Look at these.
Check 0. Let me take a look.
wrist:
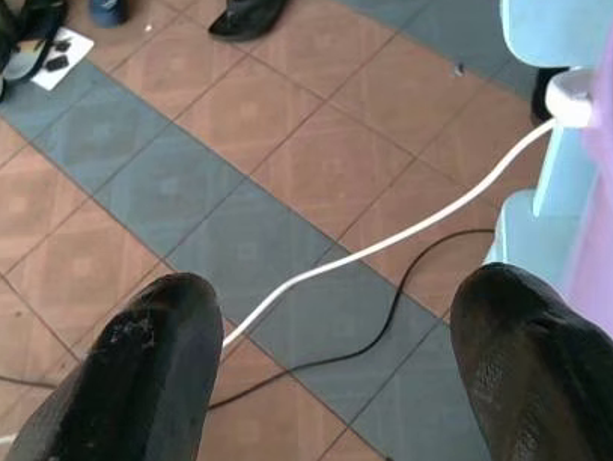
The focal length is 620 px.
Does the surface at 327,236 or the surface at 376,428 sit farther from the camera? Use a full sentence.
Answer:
Of the surface at 327,236 and the surface at 376,428, the camera is farther from the surface at 327,236.
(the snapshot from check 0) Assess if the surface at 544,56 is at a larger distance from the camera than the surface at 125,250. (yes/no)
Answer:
No.
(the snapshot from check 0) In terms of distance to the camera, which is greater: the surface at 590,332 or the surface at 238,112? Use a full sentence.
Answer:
Of the surface at 590,332 and the surface at 238,112, the more distant from the viewpoint is the surface at 238,112.
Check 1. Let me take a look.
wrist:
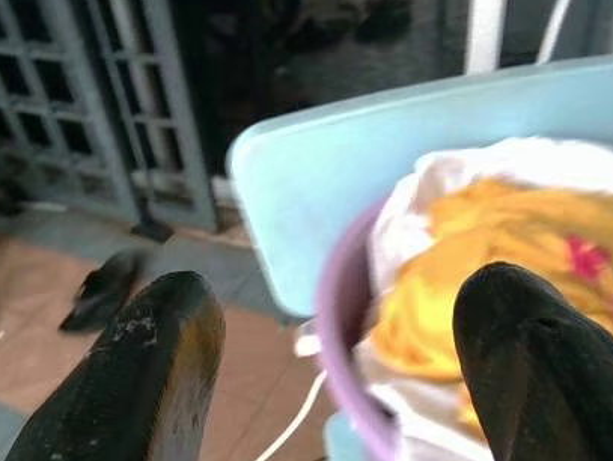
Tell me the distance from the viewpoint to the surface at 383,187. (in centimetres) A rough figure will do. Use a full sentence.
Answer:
The surface at 383,187 lies at roughly 52 cm from the camera.
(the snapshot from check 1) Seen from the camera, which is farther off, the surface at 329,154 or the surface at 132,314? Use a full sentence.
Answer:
Ranking the surface at 329,154 and the surface at 132,314 by depth, the farther comes out as the surface at 329,154.
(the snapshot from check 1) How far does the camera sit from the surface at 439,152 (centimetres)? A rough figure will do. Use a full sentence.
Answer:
The photo places the surface at 439,152 at a depth of 50 cm.
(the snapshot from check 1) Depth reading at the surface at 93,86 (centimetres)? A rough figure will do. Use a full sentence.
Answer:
From the look of it, the surface at 93,86 is 121 cm from the camera.
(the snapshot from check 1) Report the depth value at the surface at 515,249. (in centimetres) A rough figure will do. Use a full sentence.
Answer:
The surface at 515,249 sits 37 cm from the camera.
